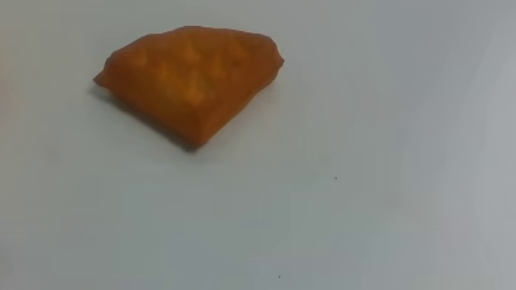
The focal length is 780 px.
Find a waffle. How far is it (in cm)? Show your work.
Pixel: (193, 79)
Edge pixels: (140, 117), (232, 30)
Size in the image = √((232 - 140)² + (117 - 30)²) = 127 px
Actual size ≈ 8.0 cm
Distance from the camera = focal length × actual size / size in the image = 780 × 8.0 / 127 = 49.1 cm
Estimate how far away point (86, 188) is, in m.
0.457
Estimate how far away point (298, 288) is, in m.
0.421
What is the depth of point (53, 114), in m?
0.491
